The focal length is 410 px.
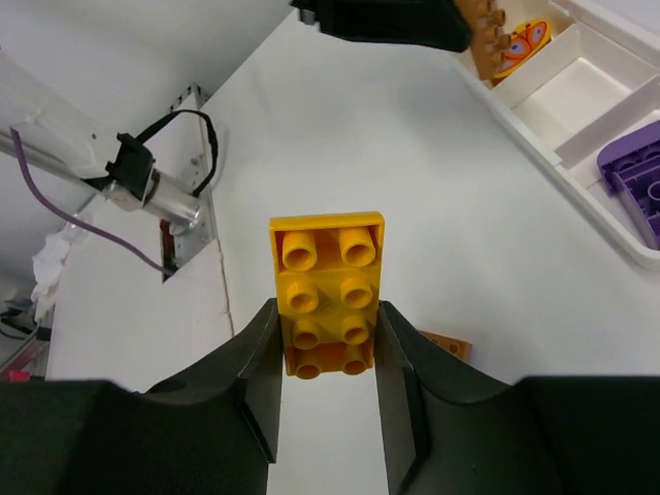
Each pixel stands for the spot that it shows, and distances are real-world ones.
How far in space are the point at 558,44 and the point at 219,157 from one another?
0.51 m

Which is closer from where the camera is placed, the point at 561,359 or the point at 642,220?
the point at 642,220

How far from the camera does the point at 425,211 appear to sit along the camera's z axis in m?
0.39

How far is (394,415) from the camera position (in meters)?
0.10

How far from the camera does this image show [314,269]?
11.4 cm

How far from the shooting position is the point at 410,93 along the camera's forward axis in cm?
46.1

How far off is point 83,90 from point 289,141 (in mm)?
533

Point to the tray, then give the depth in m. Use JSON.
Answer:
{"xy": [578, 113], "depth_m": 0.334}

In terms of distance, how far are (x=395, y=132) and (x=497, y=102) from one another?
0.15 meters

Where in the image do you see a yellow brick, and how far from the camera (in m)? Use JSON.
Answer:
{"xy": [328, 288], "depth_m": 0.118}

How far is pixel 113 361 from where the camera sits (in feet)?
2.11

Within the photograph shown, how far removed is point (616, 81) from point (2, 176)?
45.86 inches

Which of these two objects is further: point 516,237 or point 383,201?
point 383,201

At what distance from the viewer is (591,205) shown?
0.851 feet

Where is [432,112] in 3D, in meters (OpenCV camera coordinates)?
(0.101, -0.149, 0.431)

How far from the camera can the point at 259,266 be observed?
0.52 meters

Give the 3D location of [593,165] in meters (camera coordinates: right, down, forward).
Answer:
(0.198, -0.067, 0.311)

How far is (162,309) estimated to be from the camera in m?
0.61

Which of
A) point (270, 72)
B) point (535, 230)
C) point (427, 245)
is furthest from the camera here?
point (270, 72)
